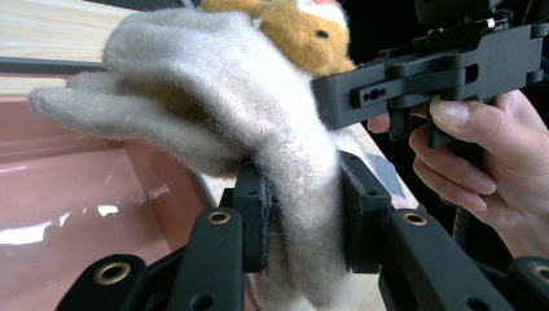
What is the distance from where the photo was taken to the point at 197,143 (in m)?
0.087

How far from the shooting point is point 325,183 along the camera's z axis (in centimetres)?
8.1

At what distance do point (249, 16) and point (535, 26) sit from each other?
13.5cm

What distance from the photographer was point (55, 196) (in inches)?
9.26

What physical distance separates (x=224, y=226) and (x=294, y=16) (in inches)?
3.73

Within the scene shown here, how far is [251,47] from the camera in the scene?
0.112m

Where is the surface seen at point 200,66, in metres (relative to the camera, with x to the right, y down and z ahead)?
(-0.023, -0.027, 0.086)

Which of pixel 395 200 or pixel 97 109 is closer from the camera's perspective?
pixel 97 109

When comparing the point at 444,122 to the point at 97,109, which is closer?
the point at 97,109

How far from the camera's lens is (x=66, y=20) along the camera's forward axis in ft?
1.124

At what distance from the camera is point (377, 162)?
0.596 metres

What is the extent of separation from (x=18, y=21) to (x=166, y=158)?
0.243m

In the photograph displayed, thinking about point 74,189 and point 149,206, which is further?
point 149,206

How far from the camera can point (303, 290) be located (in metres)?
0.084

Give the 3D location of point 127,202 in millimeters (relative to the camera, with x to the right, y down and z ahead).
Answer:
(-139, 45, 265)

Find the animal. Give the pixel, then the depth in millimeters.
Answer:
(304, 33), 118 millimeters

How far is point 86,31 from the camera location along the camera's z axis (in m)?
0.350

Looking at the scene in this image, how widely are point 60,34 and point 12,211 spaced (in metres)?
0.222
